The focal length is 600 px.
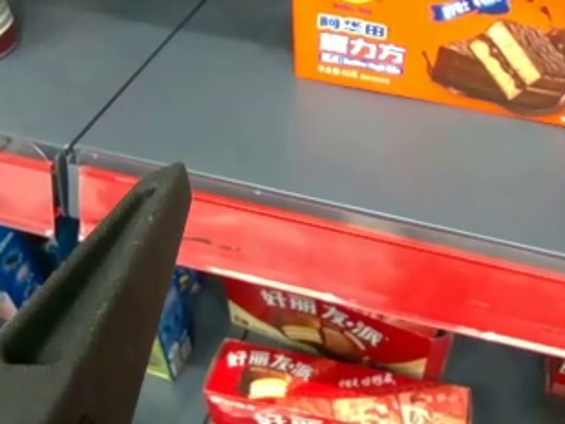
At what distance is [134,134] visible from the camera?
0.329 m

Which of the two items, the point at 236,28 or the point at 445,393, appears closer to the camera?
the point at 236,28

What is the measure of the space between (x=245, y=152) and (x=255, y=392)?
285 millimetres

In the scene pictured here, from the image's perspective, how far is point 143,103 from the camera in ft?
1.142

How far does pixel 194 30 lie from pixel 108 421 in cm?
34.4

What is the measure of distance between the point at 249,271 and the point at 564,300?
0.152 metres

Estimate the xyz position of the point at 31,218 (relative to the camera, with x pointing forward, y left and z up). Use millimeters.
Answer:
(338, 128, -3)

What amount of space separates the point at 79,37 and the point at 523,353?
52.6cm

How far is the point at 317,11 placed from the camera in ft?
1.078

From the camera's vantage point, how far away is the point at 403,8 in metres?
0.312

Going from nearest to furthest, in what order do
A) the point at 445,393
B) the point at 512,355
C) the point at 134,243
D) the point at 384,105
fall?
the point at 134,243
the point at 384,105
the point at 445,393
the point at 512,355

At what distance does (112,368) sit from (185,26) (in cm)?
34.5

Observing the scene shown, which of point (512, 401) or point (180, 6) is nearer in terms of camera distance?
point (180, 6)

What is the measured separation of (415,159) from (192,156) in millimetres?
115

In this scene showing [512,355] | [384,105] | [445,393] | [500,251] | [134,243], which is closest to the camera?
[134,243]

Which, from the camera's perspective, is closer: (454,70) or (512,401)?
(454,70)

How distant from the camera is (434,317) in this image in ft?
0.932

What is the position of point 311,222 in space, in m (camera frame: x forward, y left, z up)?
(0.287, -0.015, -0.004)

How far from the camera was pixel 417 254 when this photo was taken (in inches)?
10.76

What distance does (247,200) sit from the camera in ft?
0.993

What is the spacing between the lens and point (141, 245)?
0.340 ft

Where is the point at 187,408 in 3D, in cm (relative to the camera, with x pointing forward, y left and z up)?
(64.0, 9.4, -20.0)

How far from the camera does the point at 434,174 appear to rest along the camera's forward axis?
0.305 m
